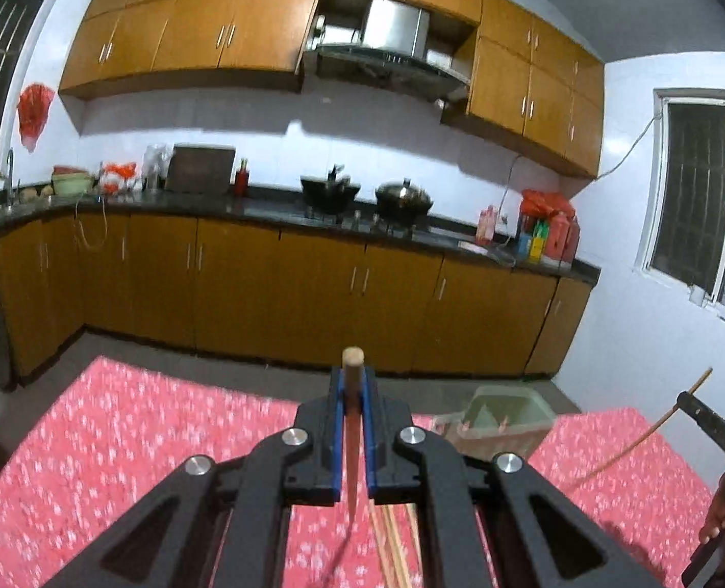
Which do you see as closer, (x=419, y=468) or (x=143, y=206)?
(x=419, y=468)

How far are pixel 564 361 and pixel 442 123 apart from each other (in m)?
1.792

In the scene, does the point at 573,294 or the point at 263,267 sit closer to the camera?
the point at 263,267

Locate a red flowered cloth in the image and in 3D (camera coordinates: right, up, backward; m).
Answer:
(124, 456), at (-0.277, -0.190, -0.250)

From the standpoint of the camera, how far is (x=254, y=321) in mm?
1415

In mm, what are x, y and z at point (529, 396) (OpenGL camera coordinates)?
(197, -119, -317)

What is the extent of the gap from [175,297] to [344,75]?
1.495 metres

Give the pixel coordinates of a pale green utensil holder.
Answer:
(502, 423)

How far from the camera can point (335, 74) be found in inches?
57.64

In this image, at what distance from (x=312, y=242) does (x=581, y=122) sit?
1925 millimetres

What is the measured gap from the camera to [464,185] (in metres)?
1.897

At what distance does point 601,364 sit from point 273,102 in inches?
100.75

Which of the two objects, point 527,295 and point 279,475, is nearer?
point 279,475

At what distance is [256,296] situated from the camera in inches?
53.94

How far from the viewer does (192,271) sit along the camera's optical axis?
1280 mm

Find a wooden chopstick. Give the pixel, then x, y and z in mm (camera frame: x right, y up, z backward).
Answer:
[352, 415], at (-3, -44, -108)

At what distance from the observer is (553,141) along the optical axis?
59.11 inches

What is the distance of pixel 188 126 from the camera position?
1509 millimetres

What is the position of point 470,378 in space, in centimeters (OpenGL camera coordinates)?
(66.5, -51.4, -179.6)

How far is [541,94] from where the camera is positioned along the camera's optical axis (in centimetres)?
138.6
